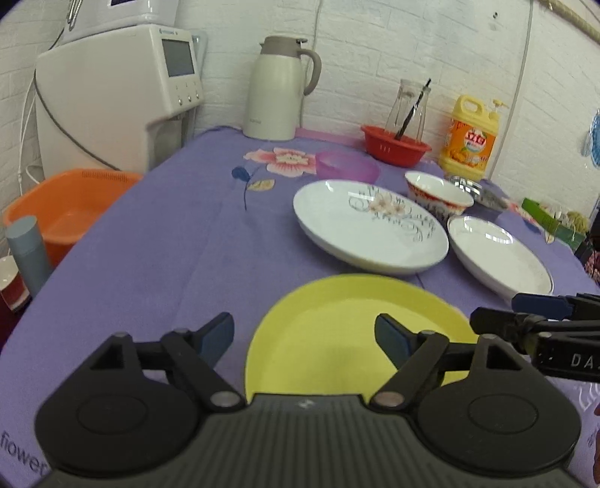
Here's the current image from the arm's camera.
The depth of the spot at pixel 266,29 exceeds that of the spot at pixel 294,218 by 235mm.
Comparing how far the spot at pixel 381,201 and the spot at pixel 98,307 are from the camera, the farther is the spot at pixel 381,201.
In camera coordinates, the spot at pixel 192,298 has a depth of 200mm.
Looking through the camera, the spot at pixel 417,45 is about 581mm away.
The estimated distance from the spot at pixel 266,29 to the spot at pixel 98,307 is 737mm.
